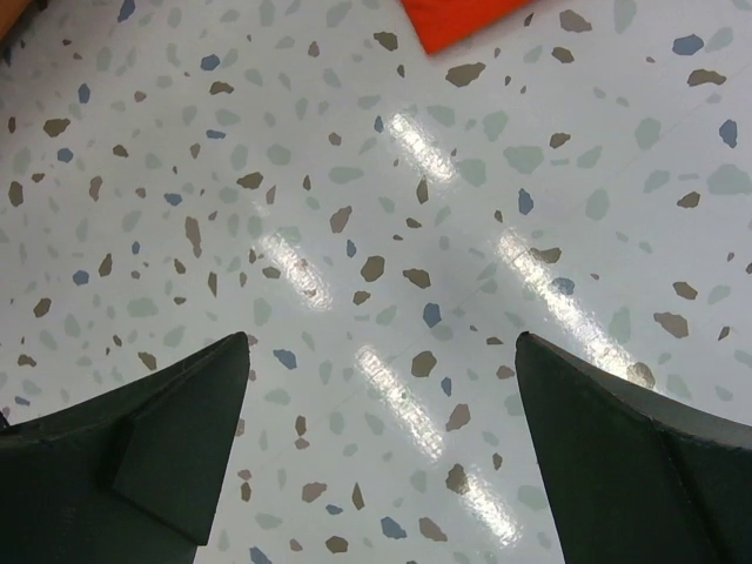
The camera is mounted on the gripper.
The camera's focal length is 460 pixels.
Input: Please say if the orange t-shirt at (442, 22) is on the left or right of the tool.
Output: Right.
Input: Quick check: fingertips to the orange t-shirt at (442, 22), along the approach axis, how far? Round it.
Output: Around 24 cm.
